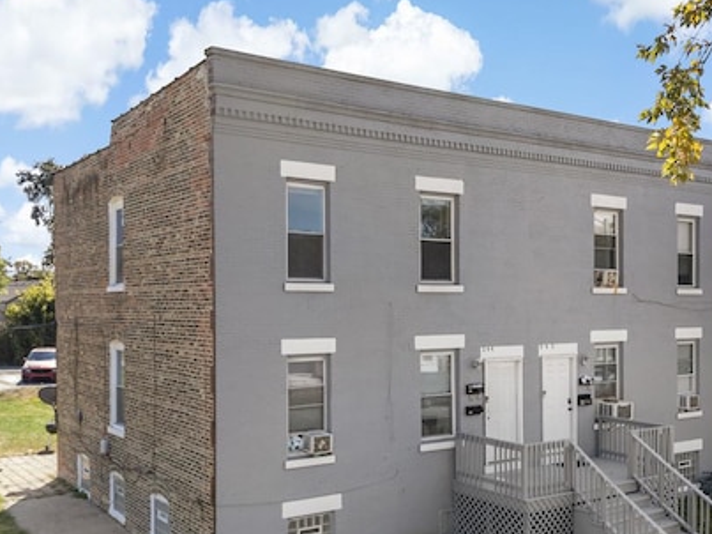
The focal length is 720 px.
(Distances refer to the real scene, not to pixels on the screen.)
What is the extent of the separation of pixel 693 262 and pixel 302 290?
10333 millimetres

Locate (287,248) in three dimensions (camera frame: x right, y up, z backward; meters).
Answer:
(-1.10, 0.29, -11.50)

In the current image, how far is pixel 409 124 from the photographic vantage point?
12.7 metres

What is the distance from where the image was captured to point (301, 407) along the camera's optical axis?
37.8 ft

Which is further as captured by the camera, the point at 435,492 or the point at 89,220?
the point at 89,220

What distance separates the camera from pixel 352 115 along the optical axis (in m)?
12.1

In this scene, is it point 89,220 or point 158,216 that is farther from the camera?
point 89,220

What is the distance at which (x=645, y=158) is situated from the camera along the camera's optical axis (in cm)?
1577

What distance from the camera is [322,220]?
11929 millimetres

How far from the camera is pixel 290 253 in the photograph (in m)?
11.7

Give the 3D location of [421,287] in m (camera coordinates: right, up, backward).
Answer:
(1.13, -0.36, -12.68)

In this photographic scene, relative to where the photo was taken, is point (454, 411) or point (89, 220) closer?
point (454, 411)

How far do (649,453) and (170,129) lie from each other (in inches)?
393

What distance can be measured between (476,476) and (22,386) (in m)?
27.1

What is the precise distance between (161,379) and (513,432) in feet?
21.6

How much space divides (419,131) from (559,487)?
6.49 m

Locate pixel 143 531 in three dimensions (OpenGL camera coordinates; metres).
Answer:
(-3.86, -4.80, -12.77)

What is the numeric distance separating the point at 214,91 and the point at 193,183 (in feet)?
4.73

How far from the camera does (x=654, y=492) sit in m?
12.5

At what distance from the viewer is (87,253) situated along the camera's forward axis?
1608 cm

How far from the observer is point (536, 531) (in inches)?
457
